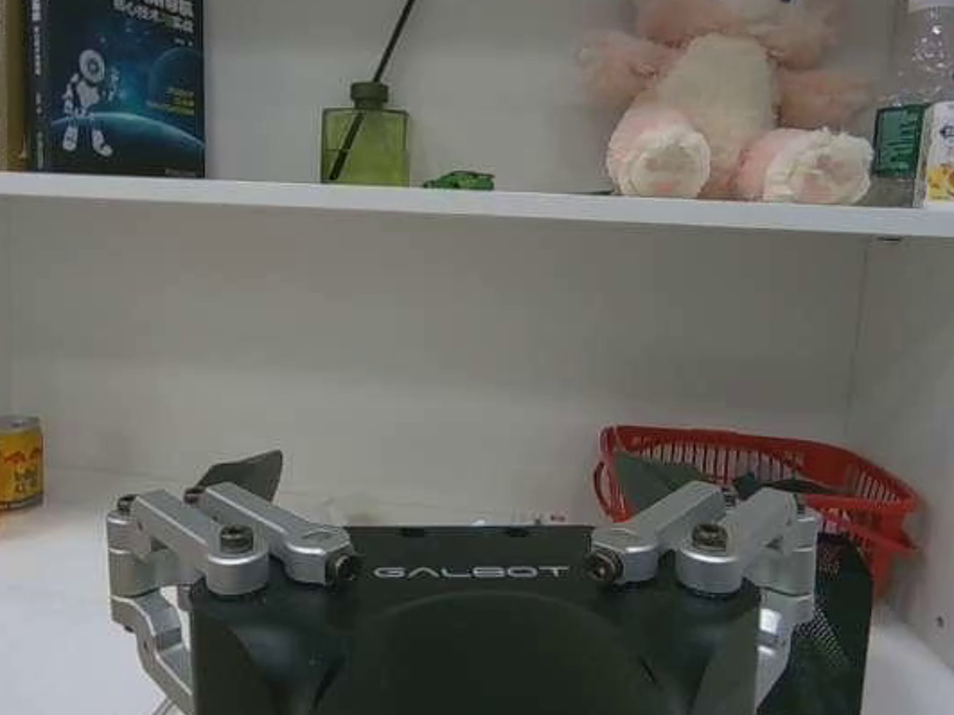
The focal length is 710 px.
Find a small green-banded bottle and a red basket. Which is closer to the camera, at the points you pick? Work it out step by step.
Small green-banded bottle: at (376, 158), depth ≈ 73.1 cm
Red basket: at (870, 516), depth ≈ 57.2 cm
Comparison: 57.2 < 73.1
Closer to the camera: red basket
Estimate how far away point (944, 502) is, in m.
0.556
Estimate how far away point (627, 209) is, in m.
0.503
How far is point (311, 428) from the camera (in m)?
0.810
